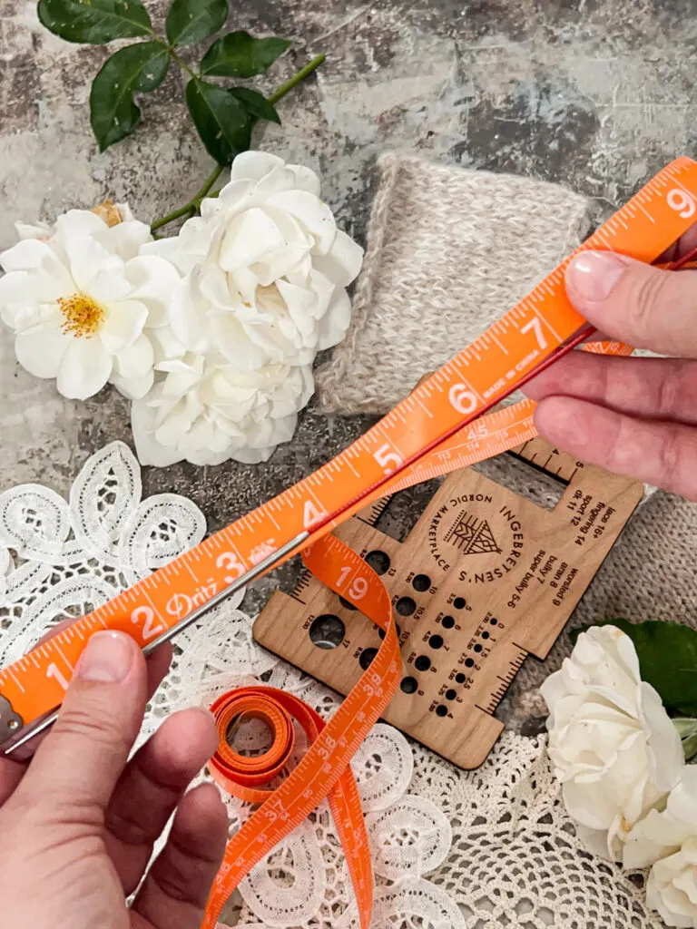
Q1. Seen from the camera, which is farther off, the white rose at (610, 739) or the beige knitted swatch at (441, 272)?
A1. The beige knitted swatch

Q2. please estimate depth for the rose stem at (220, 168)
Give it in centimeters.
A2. 44.1 centimeters

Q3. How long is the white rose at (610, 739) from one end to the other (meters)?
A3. 0.071 meters

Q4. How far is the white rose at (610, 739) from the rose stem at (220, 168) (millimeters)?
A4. 230 millimeters

